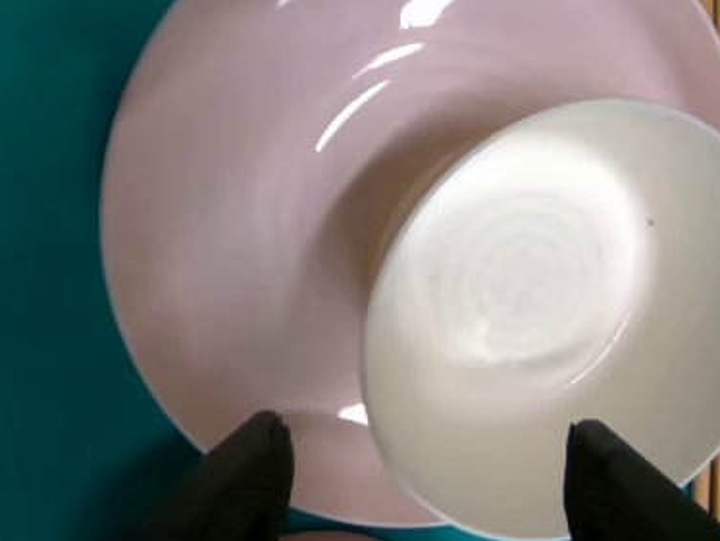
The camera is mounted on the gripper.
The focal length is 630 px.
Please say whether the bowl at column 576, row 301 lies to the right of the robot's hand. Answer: Yep.
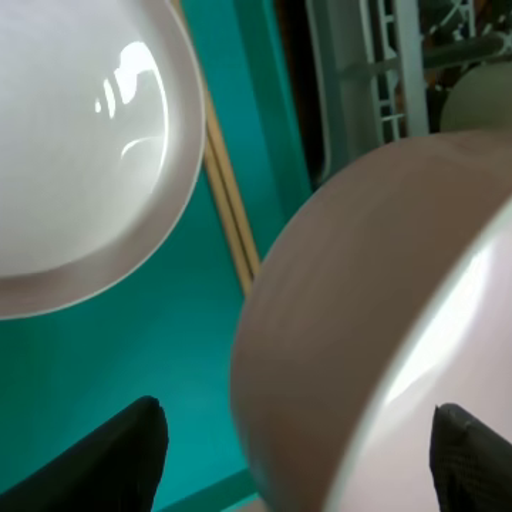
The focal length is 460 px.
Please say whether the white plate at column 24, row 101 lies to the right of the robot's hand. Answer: Nope.
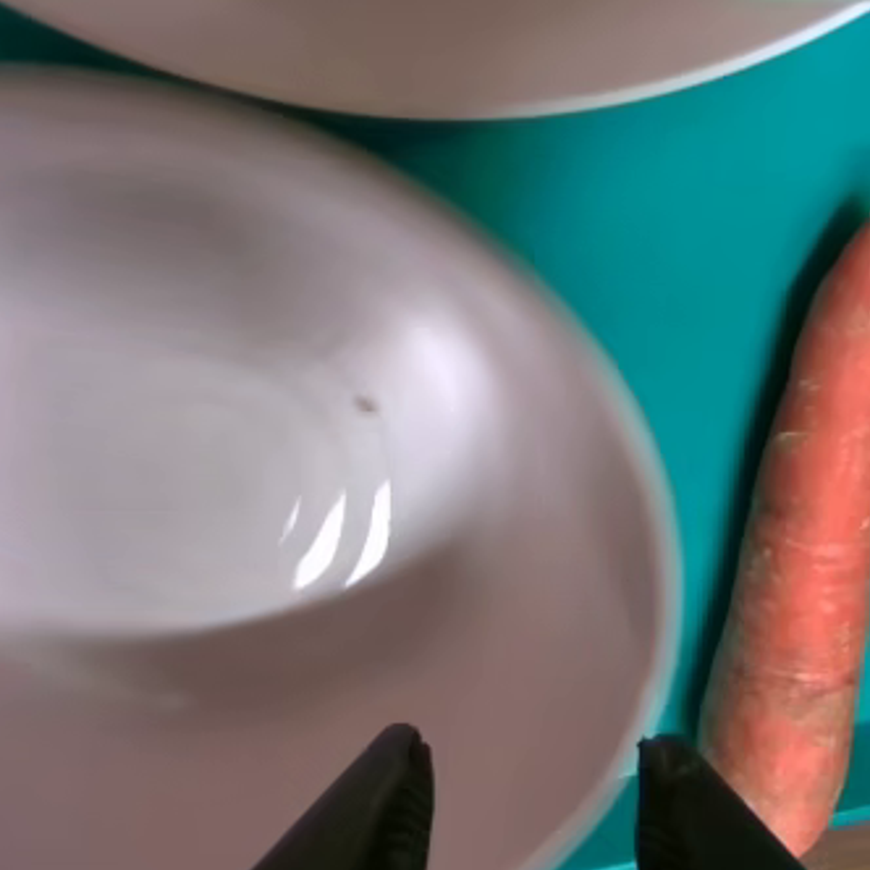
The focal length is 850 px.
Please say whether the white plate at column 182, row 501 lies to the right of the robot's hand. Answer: Nope.
